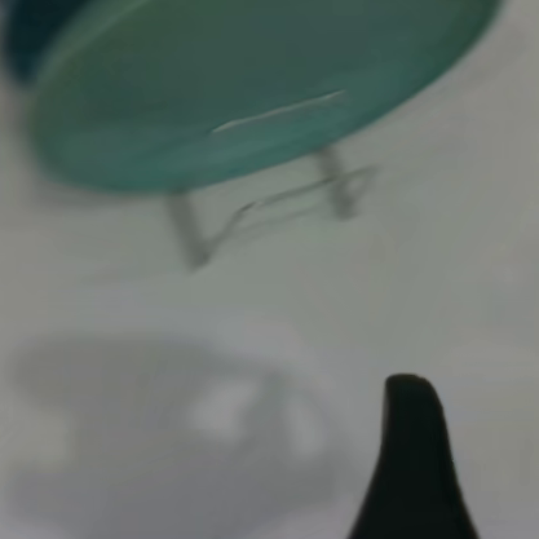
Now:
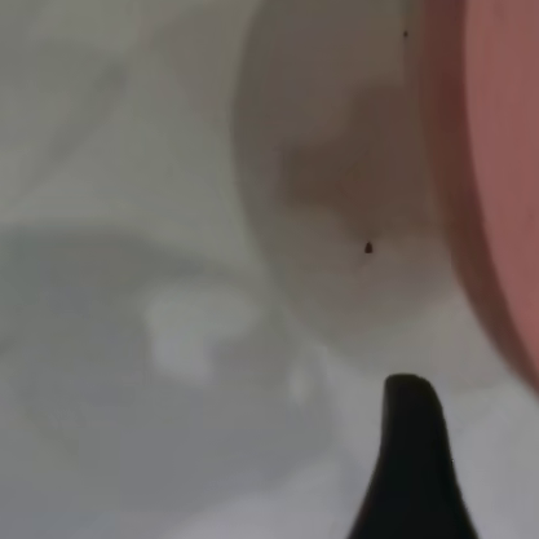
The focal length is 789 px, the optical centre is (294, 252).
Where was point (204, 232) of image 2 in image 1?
[532, 160]
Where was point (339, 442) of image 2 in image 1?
out of view
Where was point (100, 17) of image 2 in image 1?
[503, 16]
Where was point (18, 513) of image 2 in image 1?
[380, 287]
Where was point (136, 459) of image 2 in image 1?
[455, 283]
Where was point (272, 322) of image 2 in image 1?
out of view
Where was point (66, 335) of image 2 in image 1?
[434, 193]
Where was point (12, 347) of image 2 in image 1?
[402, 189]
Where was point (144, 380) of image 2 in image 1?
[471, 237]
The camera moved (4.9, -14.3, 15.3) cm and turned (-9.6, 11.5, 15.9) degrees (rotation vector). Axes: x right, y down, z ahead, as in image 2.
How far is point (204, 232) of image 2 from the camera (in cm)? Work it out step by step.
In image 1: (532, 160)
Lens distortion: small
Corrected for the turn = (532, 160) rotated by (9.6, -11.5, -15.9) degrees = (322, -12)
Disparity in y = -12 - 232 = -244 px
Pixels from centre = -12 - 252 = -264 px
Depth = (focal length * move down - pixels from centre * move ahead) / disparity = (789 * (-14.3) - (-264) * 15.3) / (-244) = (-11282.7 - (-4039.2)) / (-244) = -7243.5 / (-244) = 29.7 cm
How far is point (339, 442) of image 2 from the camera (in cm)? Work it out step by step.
In image 1: out of view, so can't triangulate
Estimated depth ≈ 31.1 cm
